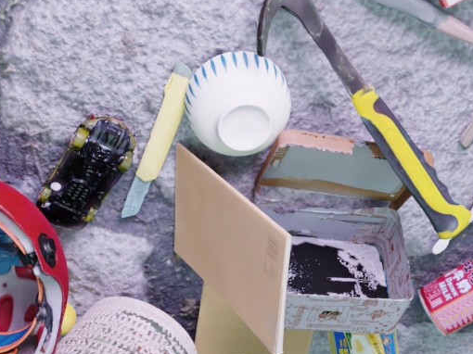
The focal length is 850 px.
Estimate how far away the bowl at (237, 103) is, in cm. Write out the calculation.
Edge pixels: (184, 103), (290, 103)
Real size across the view ≈ 11.3 cm
Size in pixels = 290 − 184 = 106 px
Distance = focal length × real size / size in pixels = 850 × 11.3 / 106 = 90.6 cm
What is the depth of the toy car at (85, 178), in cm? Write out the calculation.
Edge pixels: (118, 119), (57, 226)
Real size across the view ≈ 13.7 cm
Size in pixels = √((118 − 57)² + (226 − 119)²) = 123 px
Distance = focal length × real size / size in pixels = 850 × 13.7 / 123 = 94.7 cm
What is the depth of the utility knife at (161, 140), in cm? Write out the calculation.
Edge pixels: (185, 64), (132, 216)
Real size across the view ≈ 18.0 cm
Size in pixels = √((185 − 132)² + (216 − 64)²) = 161 px
Distance = focal length × real size / size in pixels = 850 × 18.0 / 161 = 95.0 cm
